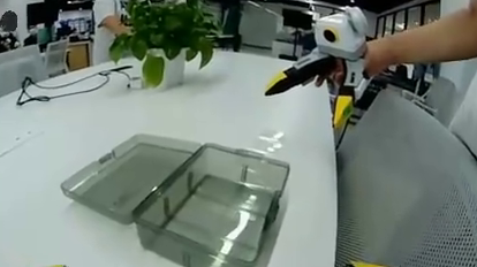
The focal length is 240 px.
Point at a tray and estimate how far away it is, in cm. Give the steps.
Position in the image: (209, 215)
Endpoints: (163, 184), (267, 228)
Apparent size = √((267 − 163)² + (228 − 184)²) = 113 px
Physical size ≈ 12.5 cm
Depth = focal length × physical size / apparent size = 240 × 12.5 / 113 = 26.5 cm
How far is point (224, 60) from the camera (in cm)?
133.8
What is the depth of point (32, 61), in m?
0.884
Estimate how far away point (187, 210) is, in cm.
27.9
